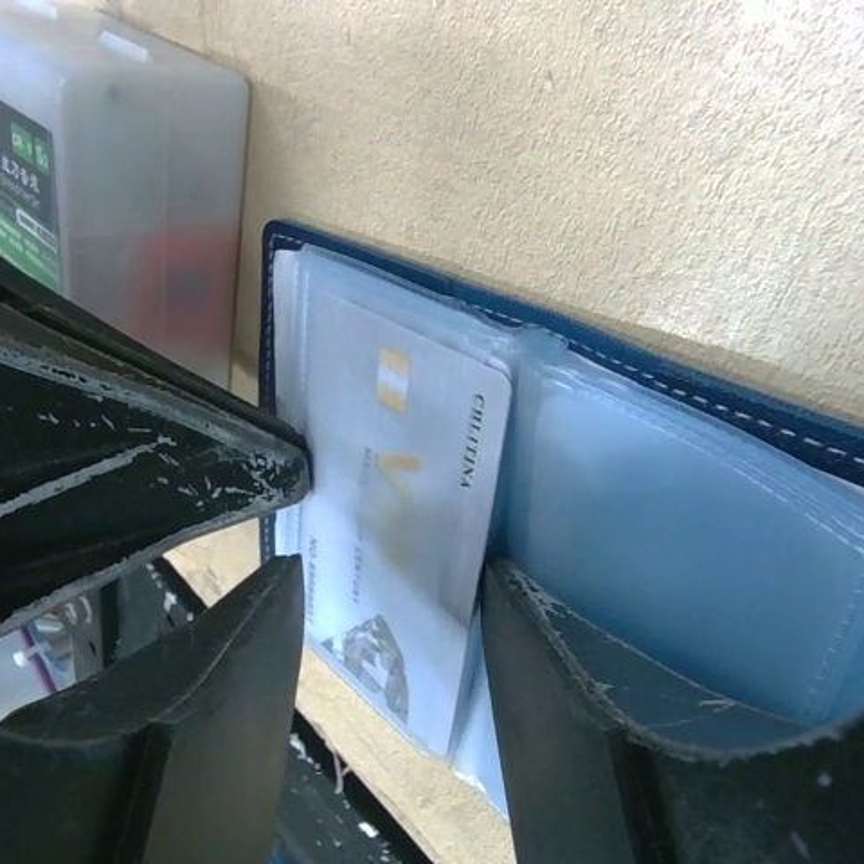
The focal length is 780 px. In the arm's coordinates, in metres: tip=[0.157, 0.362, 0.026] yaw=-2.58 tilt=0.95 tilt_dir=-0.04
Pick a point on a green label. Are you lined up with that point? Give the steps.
Green label: at (0, 184)
Going straight down, the gripper lands at: (422, 567)
Error right in the picture ≈ -0.108 m
Error up in the picture ≈ 0.071 m
Picture right, in the arm's axes = (cos(yaw), sin(yaw)) = (cos(-2.58), sin(-2.58)) = (-0.846, -0.533)
Picture up, in the arm's axes = (-sin(yaw), cos(yaw)) = (0.533, -0.846)
Move = error right × picture right + error up × picture up = -0.108 × (-0.846, -0.533) + 0.071 × (0.533, -0.846) = (0.129, -0.003) m
New position = tip + move = (0.157, 0.362) + (0.129, -0.003) = (0.286, 0.359) m
Length of the move = √(0.129² + (-0.003)²) = 0.129 m
Lined up (within 0.02 m)? 0.129 ≥ 0.02, so no
